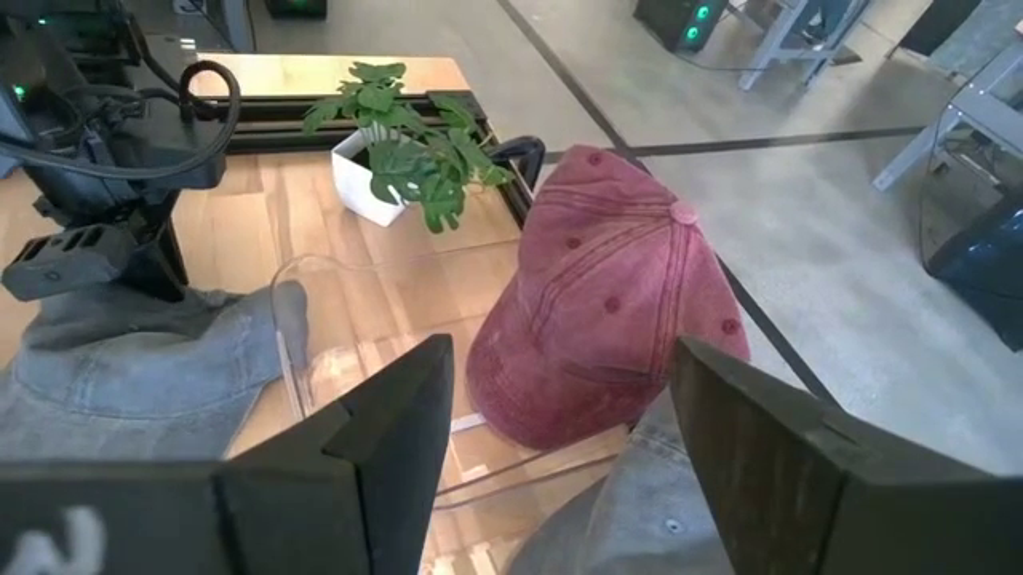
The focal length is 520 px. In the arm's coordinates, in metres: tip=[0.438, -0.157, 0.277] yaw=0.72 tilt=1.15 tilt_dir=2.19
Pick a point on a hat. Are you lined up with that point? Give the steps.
Hat: at (616, 288)
Spot straight below the gripper: below the picture
Offset right in the picture: about 0.080 m
Offset up in the picture: about 0.155 m
Picture right, in the arm's axes = (cos(yaw), sin(yaw)) = (cos(0.72), sin(0.72)) = (0.752, 0.659)
Picture up, in the arm's axes = (-sin(yaw), cos(yaw)) = (-0.659, 0.752)
Move = offset right * picture right + offset up * picture up = 0.080 * (0.752, 0.659) + 0.155 * (-0.659, 0.752) = (-0.042, 0.169) m
Target = tip + move = (0.438, -0.157) + (-0.042, 0.169) = (0.396, 0.012) m
Distance to move = sqrt((-0.042)^2 + 0.169^2) = 0.174 m
Lined up (within 0.02 m)? 0.174 >= 0.02, so no
